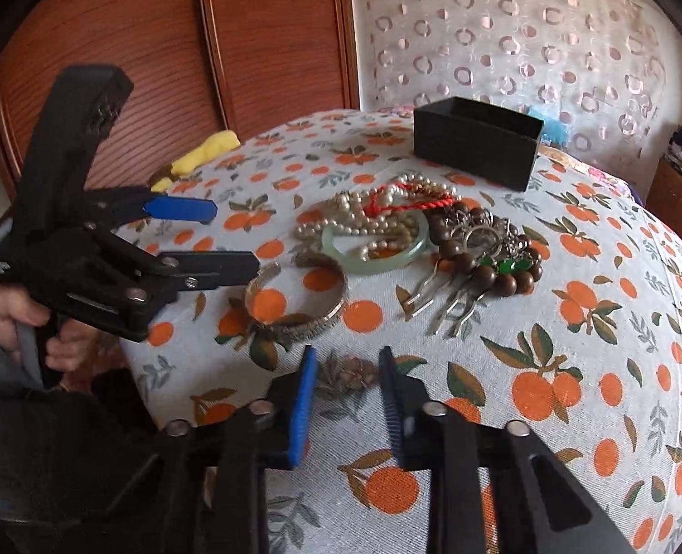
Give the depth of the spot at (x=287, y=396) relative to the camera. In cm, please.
The depth is 8cm.
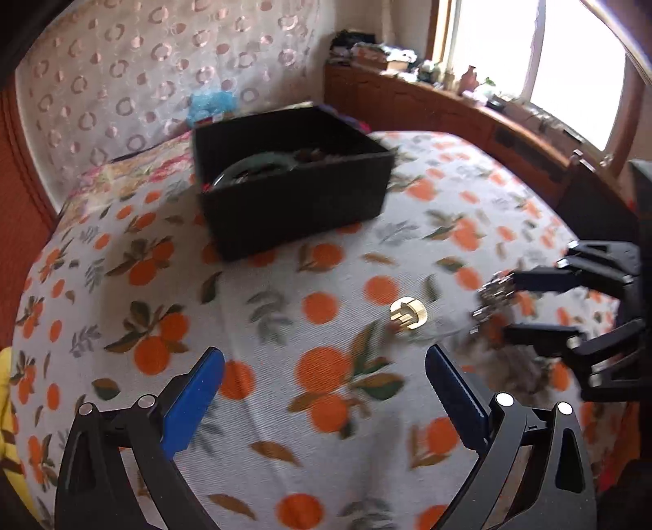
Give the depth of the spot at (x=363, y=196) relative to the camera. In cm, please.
The depth is 17cm.
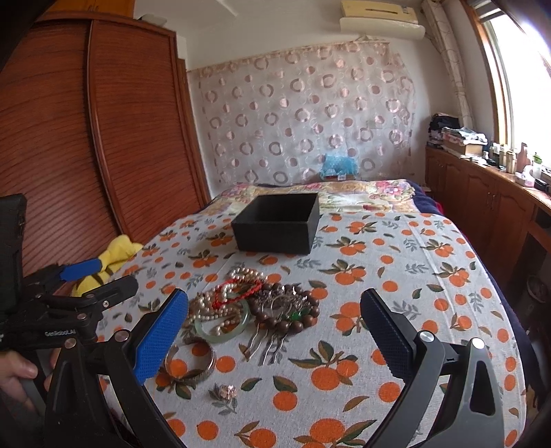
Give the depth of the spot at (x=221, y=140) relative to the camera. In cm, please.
The depth is 219cm.
